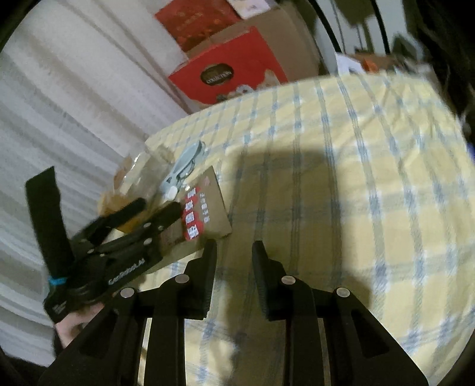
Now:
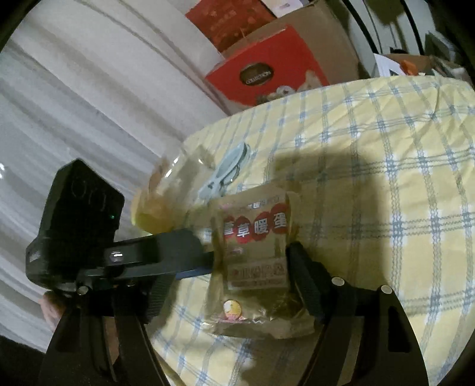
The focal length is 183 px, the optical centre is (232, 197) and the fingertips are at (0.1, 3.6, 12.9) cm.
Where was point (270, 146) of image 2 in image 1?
[223, 143]
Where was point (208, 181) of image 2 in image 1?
[167, 176]
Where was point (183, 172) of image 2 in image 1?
[145, 170]
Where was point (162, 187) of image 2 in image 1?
[126, 185]
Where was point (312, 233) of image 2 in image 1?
[257, 218]
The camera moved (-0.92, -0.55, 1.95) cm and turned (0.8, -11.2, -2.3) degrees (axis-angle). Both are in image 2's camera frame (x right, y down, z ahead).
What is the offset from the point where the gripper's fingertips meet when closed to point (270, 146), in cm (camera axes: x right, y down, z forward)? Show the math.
In image 1: (223, 143)
Lens distortion: small
Corrected for the turn = (223, 143) rotated by (-0.8, 11.2, 2.3) degrees = (261, 146)
Shift in x = 261 - 270 = -9 px, too small to triangulate
Depth ~ 19.2 cm
Right of the camera ~ 4.2 cm
Down from the camera ~ -5.5 cm
Offset = (right, down, depth) - fingertips = (4.2, -5.5, 19.2) - (0.1, 3.6, 12.9) = (4.1, -9.1, 6.3) cm
Between the fingers? no
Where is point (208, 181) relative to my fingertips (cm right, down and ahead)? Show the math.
In image 1: (167, 176)
Lens distortion: small
Corrected for the turn = (167, 176) rotated by (-0.8, 11.2, 2.3) degrees = (206, 178)
Shift in y = 178 - 181 = -3 px, too small to triangulate
Depth ~ 22.2 cm
Right of the camera = (x - centre x) * depth / focal length = (208 - 232) * 22.2 / 183 = -2.9 cm
Down from the camera = (y - centre y) * depth / focal length = (181 - 197) * 22.2 / 183 = -1.9 cm
Offset = (right, down, depth) - fingertips = (-2.9, -1.9, 22.2) - (0.1, 3.6, 12.9) = (-3.0, -5.5, 9.3) cm
Between the fingers? no
